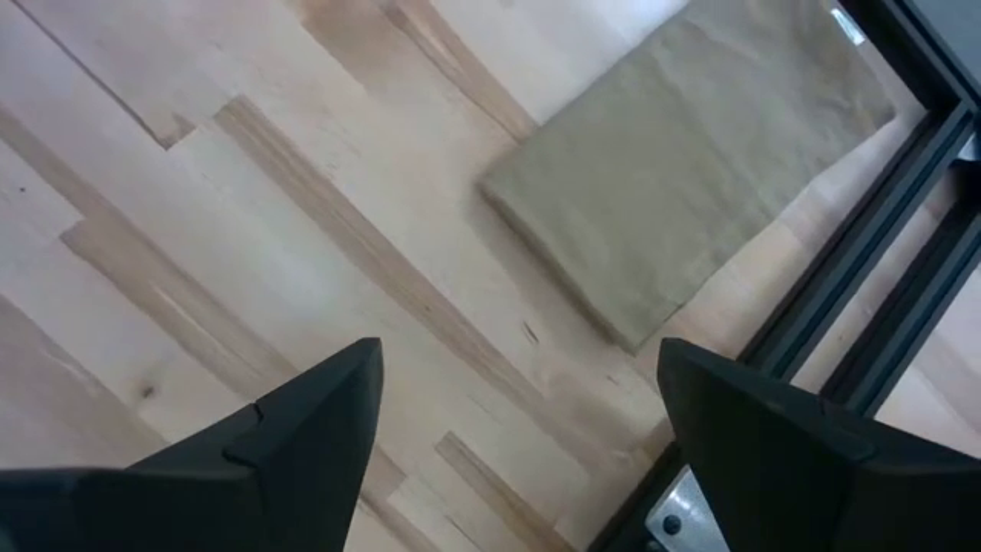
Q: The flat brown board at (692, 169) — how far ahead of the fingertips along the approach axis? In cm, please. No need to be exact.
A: 19 centimeters.
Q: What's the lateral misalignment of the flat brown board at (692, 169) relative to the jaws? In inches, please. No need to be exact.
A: Right by 4 inches.
